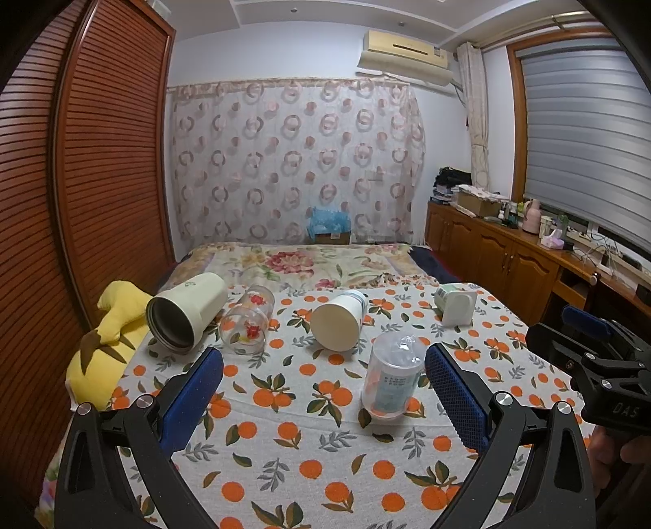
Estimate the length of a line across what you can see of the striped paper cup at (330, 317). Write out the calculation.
Physical span ≈ 6.8 cm
Opposite edges: (312, 312), (361, 325)
Span in pixels = sqrt((361 - 312)^2 + (325 - 312)^2) = 51 px
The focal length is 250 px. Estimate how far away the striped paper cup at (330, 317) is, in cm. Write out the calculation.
Distance = focal length * physical span / span in pixels = 250 * 6.8 / 51 = 33.3 cm
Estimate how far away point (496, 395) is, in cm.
6.4
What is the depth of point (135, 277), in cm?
87.2
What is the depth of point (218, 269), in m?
1.164
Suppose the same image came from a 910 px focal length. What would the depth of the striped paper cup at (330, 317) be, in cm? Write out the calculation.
Distance = focal length * physical span / span in pixels = 910 * 6.8 / 51 = 121.3 cm
